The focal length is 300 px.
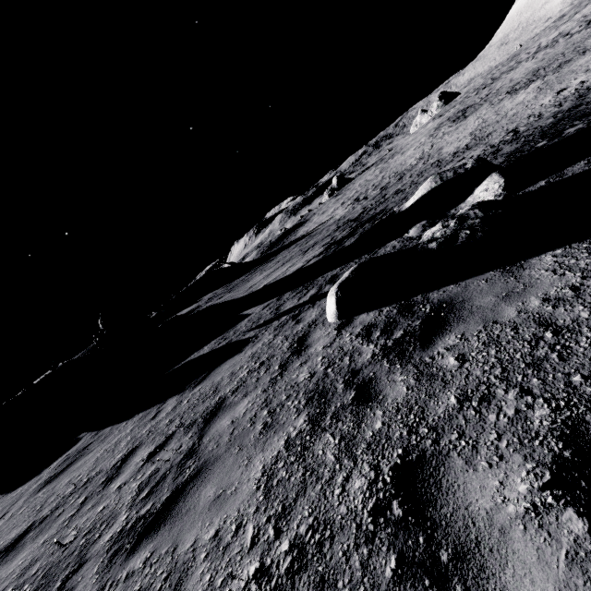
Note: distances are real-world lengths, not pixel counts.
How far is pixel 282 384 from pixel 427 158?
124 feet

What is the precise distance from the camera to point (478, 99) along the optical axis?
51250mm

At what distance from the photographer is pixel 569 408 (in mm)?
2080

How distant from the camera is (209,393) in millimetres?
6434

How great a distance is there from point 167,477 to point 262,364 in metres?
2.54

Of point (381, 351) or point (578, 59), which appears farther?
point (578, 59)

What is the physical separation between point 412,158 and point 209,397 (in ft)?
158

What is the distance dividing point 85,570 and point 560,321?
19.3ft

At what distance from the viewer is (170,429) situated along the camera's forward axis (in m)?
5.86

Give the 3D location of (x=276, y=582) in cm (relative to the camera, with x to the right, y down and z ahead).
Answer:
(-14, 207, 213)

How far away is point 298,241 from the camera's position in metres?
42.9

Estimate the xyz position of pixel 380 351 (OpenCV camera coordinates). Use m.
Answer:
(1.19, 0.78, 4.12)

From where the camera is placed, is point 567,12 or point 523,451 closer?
point 523,451

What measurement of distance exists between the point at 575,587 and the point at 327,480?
1.68 meters

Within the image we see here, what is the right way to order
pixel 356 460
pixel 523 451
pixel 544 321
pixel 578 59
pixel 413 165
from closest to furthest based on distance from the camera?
pixel 523 451 < pixel 356 460 < pixel 544 321 < pixel 578 59 < pixel 413 165

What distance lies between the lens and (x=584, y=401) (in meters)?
2.07

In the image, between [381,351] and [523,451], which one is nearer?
[523,451]

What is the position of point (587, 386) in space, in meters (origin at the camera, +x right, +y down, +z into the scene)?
(2.12, 0.66, 2.14)

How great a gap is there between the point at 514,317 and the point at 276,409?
3.19 m

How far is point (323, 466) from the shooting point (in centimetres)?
284

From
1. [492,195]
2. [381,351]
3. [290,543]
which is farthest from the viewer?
[492,195]

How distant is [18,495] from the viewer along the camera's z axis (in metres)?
7.66

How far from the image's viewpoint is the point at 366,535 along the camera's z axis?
208cm
